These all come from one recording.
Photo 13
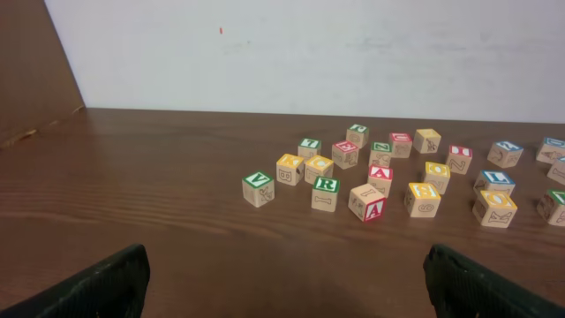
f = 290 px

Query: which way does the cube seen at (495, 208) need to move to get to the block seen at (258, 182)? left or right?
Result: Left.
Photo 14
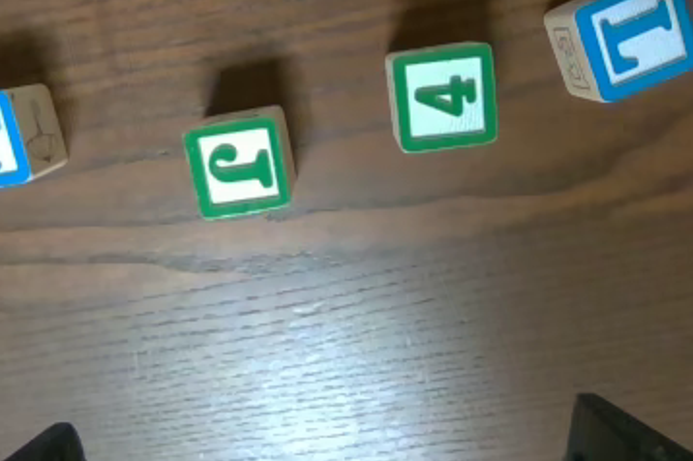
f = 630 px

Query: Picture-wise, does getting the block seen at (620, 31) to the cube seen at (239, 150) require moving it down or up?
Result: Down.
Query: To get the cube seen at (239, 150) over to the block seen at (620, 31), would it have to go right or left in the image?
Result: Right.
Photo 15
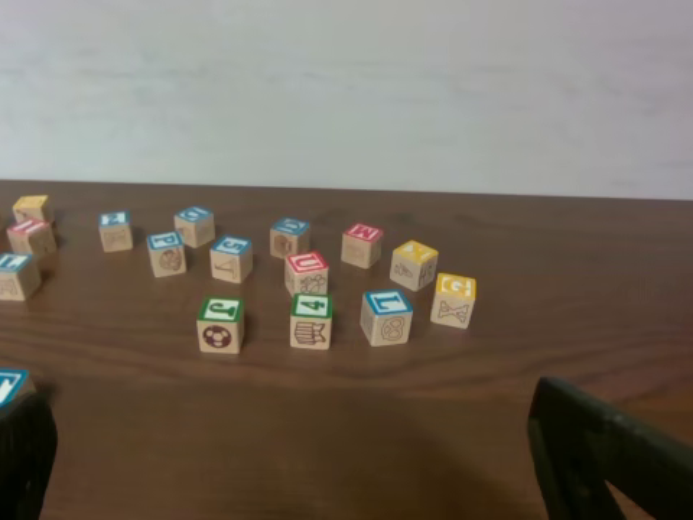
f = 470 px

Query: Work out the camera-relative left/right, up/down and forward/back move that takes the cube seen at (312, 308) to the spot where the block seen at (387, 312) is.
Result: 55 mm to the right, 3 mm down and 5 mm back.
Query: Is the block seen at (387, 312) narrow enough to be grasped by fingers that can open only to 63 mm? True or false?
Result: True.
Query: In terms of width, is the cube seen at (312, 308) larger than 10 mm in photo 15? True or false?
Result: True.
